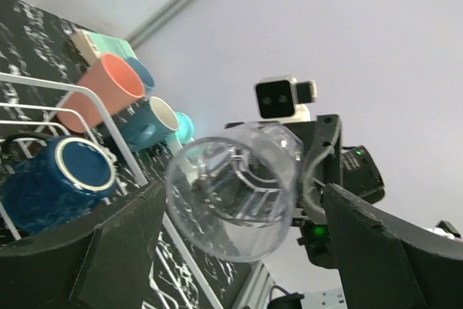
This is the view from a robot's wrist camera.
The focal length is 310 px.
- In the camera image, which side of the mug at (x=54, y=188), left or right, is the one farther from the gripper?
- Left
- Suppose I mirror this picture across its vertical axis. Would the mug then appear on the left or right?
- Right
